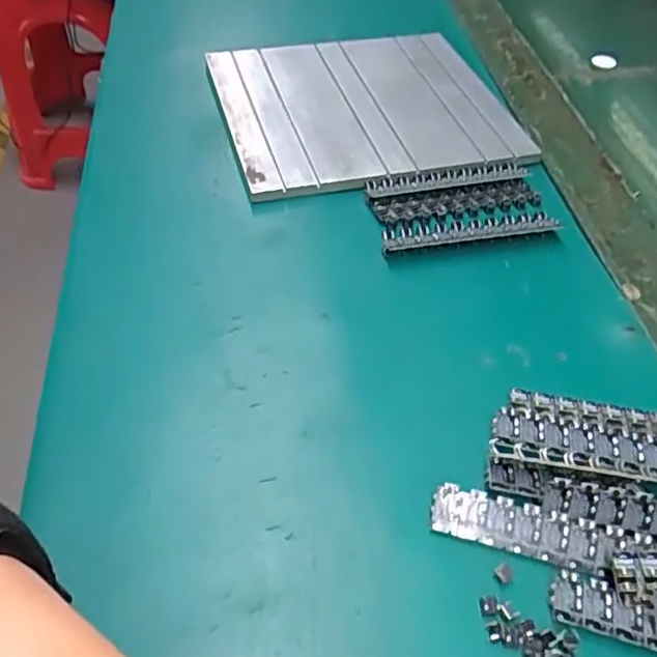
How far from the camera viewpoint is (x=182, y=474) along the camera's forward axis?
0.271 meters

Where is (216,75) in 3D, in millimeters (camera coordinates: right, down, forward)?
(-86, -194, 490)

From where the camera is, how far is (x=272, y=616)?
0.240 m

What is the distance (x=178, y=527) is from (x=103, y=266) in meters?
0.161

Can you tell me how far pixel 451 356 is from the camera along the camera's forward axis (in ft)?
1.064

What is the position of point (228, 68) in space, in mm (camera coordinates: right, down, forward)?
(-77, -200, 492)

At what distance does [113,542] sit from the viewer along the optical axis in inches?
9.77

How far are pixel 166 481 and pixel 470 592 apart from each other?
13.0 centimetres

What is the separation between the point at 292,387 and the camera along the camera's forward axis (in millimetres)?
309

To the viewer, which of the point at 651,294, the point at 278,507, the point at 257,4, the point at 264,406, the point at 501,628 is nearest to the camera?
the point at 501,628

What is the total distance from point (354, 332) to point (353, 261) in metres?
0.051

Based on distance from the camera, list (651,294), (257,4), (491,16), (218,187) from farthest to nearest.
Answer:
1. (257,4)
2. (491,16)
3. (218,187)
4. (651,294)

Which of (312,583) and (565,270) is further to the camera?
(565,270)

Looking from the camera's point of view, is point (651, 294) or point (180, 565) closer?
point (180, 565)

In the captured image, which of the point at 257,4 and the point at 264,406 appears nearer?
the point at 264,406

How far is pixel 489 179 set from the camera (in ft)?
1.367

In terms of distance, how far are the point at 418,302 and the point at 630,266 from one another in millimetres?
130

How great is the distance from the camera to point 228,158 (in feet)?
1.377

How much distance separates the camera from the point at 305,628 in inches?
9.36

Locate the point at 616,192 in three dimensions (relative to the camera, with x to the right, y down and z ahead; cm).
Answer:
(19.0, -9.0, 42.3)

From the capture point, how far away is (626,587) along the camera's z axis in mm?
244

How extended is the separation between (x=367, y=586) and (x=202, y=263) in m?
0.197

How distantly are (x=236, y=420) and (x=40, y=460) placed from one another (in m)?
0.083
